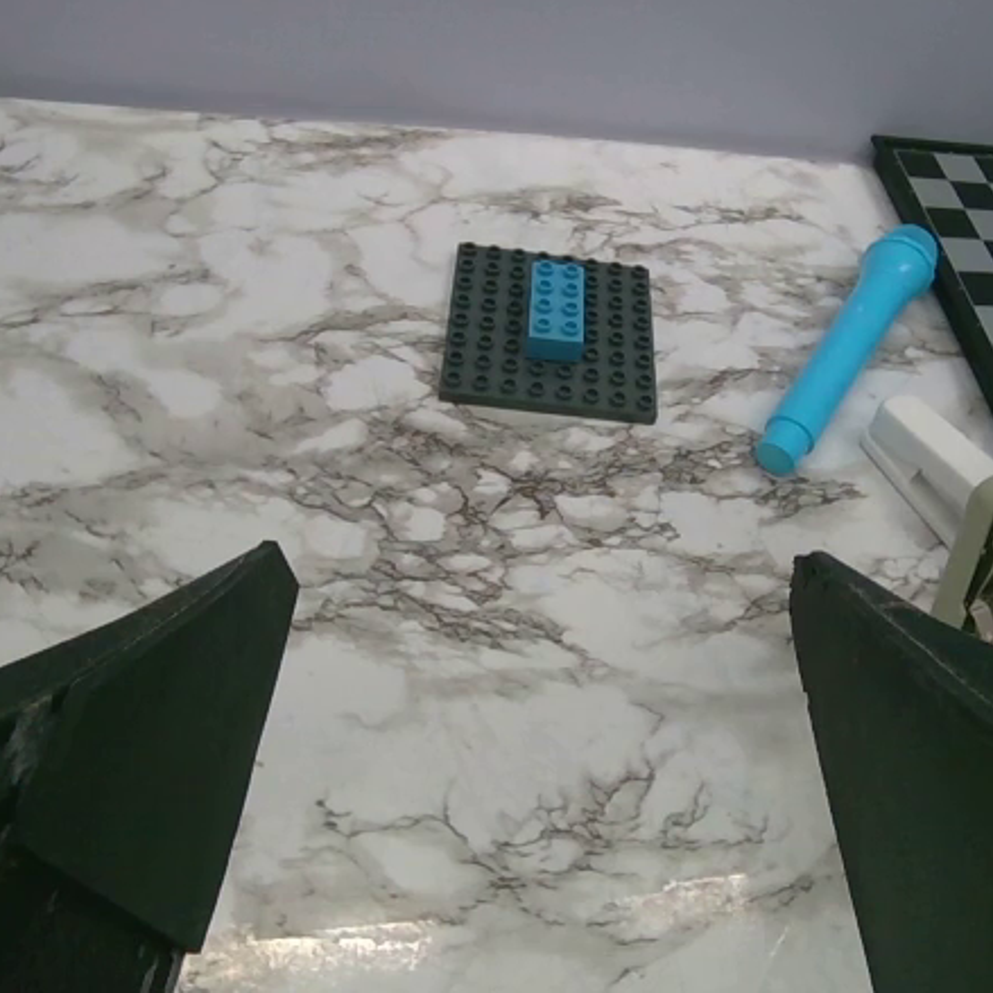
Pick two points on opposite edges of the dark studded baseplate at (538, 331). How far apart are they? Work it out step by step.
Actual size ≈ 12.6 cm
Edge pixels: (448, 321), (653, 345)
Size in the image = √((653 - 448)² + (345 - 321)²) = 206 px
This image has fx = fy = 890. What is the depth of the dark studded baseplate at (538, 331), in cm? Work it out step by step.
Depth = focal length · actual size / size in the image = 890 · 12.6 / 206 = 54.4 cm
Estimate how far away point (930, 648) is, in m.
0.099
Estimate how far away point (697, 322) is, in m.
0.585
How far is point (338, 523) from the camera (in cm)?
45.5
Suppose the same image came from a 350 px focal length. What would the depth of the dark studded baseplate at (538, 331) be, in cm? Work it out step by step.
Depth = focal length · actual size / size in the image = 350 · 12.6 / 206 = 21.4 cm
